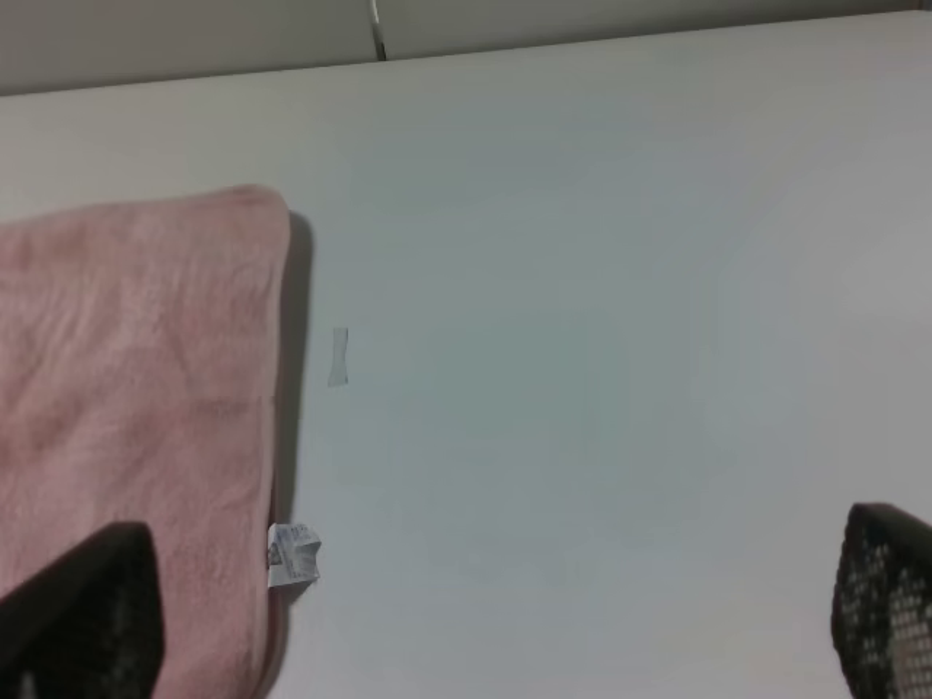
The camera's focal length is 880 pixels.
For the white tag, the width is 2 centimeters.
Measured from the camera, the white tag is 40 centimeters away.
